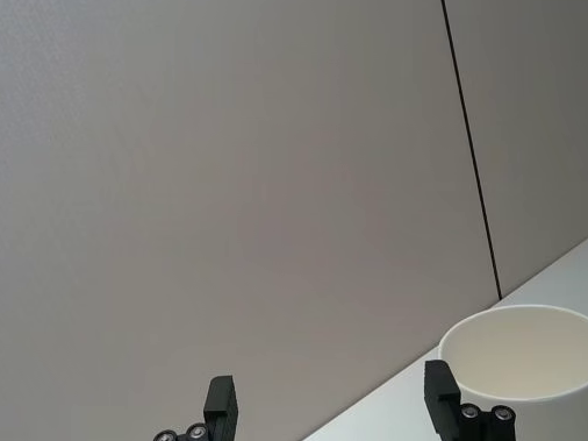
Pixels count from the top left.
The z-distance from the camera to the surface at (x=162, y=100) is 12 inches.
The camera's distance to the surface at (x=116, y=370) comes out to 12 inches.
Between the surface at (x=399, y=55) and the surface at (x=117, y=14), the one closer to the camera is the surface at (x=117, y=14).
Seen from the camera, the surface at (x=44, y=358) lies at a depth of 11 inches.
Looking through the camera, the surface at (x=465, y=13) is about 17 inches away.
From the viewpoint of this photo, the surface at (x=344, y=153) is 15 inches away.
